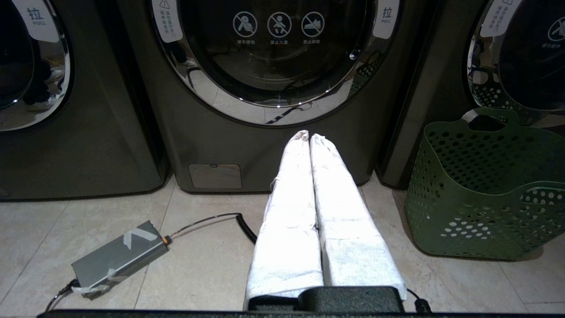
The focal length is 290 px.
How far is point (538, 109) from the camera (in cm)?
75.8
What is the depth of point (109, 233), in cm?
87.1
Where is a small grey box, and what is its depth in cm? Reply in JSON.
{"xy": [111, 264], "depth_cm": 74.8}
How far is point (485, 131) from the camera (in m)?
0.799
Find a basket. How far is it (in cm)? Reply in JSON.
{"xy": [485, 203], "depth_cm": 62.8}
